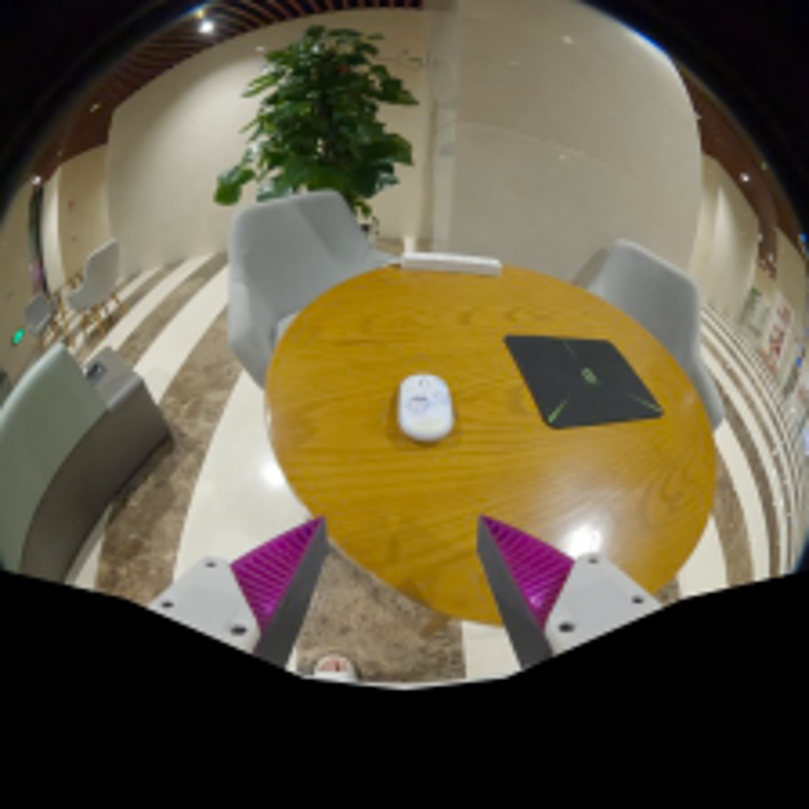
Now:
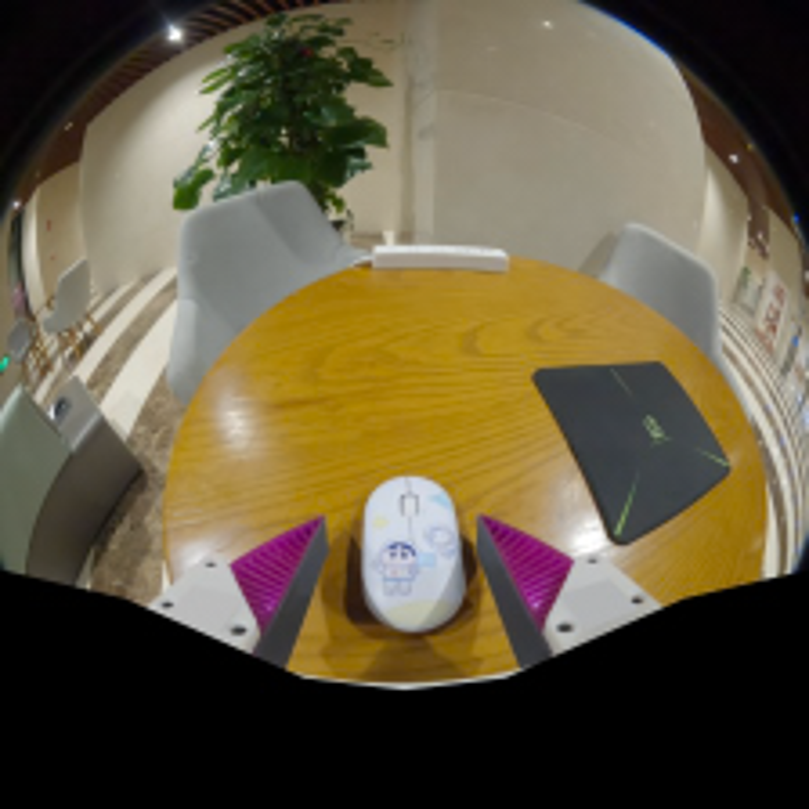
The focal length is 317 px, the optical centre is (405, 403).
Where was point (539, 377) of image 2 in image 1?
[508, 340]
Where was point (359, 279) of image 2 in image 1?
[391, 277]
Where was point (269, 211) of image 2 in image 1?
[310, 215]
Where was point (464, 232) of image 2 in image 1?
[474, 244]
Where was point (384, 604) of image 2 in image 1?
[410, 423]
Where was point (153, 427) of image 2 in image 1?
[182, 399]
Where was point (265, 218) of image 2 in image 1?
[307, 221]
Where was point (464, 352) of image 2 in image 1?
[461, 323]
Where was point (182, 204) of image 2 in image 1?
[224, 199]
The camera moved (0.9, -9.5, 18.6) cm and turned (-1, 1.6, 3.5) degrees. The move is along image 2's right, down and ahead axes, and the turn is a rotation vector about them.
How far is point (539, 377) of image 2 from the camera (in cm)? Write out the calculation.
Match in image 1: (508, 340)
Lens distortion: too large to triangulate
Depth ≈ 30.8 cm
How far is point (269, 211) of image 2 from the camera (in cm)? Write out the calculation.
Match in image 1: (310, 215)
Lens distortion: too large to triangulate
Depth ≈ 83.2 cm
